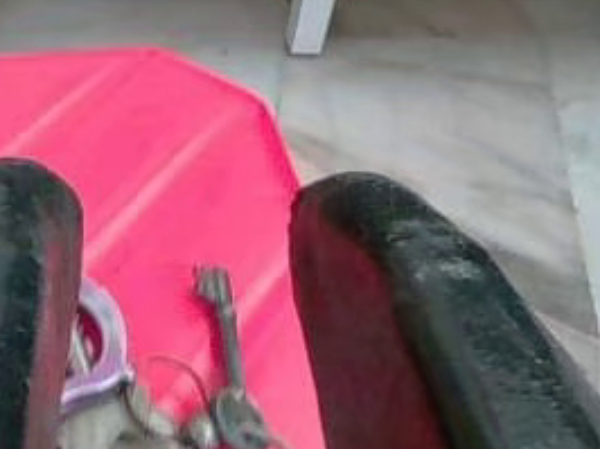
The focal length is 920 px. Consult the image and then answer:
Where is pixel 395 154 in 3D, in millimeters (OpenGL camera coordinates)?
(97, 75, -997)

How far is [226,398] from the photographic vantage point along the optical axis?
0.250 meters

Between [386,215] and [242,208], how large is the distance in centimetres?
23.5

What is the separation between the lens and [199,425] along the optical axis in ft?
0.799

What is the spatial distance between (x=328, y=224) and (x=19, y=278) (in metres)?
0.031

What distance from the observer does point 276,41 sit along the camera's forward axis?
3.588 feet

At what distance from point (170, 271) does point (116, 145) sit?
61 mm

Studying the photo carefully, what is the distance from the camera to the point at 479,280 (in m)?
0.075

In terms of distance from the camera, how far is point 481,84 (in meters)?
1.095

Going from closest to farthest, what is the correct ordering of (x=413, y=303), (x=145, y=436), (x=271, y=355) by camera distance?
(x=413, y=303) → (x=145, y=436) → (x=271, y=355)

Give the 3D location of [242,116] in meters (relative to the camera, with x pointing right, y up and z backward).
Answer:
(-0.023, 0.042, -0.350)

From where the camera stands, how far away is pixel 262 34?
1100mm

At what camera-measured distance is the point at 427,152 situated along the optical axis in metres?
1.008

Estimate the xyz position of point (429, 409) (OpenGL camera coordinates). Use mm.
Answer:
(9, -13, -65)

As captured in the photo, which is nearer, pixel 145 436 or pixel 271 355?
pixel 145 436

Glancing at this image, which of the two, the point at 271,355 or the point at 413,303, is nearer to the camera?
the point at 413,303

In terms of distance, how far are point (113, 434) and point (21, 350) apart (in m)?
0.169

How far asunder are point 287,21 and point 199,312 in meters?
0.887

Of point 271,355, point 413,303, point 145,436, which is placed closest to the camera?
point 413,303

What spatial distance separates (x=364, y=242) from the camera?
0.081 m

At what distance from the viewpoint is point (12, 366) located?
62 mm

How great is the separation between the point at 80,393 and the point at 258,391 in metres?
0.057
